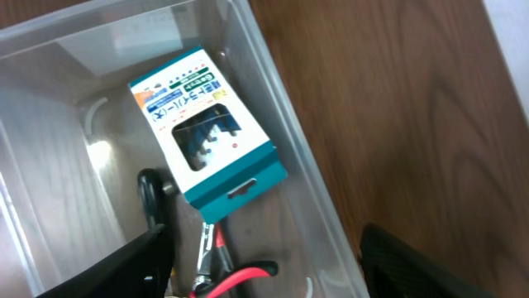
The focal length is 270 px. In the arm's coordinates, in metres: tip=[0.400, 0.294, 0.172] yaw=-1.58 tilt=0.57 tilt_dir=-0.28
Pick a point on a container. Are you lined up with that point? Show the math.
Container: pixel (78, 141)
Where the gripper would land: (238, 211)
Gap right in the image ≈ -0.148 m
Gap up in the image ≈ 0.060 m
Image right, in the arm's axes = (cos(yaw), sin(yaw)) = (cos(-1.58), sin(-1.58)) = (-0.009, -1.000)
Image up, in the arm's axes = (-sin(yaw), cos(yaw)) = (1.000, -0.009)
Move = gap right * image right + gap up * image up = -0.148 * (-0.009, -1.000) + 0.060 * (1.000, -0.009) = (0.061, 0.147) m
Goal = tip + move = (0.400, 0.294) + (0.061, 0.147) = (0.461, 0.441) m
Distance to move = sqrt(0.061^2 + 0.147^2) = 0.159 m
Lined up (within 0.02 m)? 0.159 >= 0.02, so no
